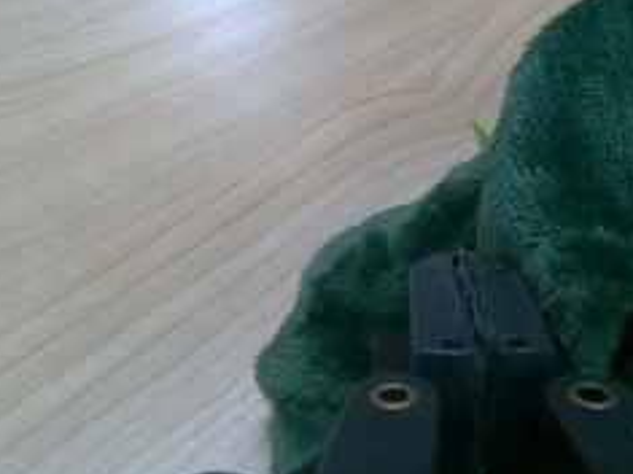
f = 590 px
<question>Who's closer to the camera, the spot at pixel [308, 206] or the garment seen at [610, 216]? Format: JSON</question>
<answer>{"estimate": "garment seen at [610, 216]"}</answer>
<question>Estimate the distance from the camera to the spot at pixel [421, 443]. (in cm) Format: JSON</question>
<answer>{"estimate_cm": 6.1}</answer>
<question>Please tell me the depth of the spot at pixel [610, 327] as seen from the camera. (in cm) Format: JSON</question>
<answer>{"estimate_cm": 8.6}</answer>
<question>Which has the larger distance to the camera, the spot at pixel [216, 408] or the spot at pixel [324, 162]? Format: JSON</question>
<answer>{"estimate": "spot at pixel [324, 162]"}</answer>
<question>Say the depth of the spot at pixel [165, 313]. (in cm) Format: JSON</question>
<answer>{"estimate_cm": 18.8}</answer>
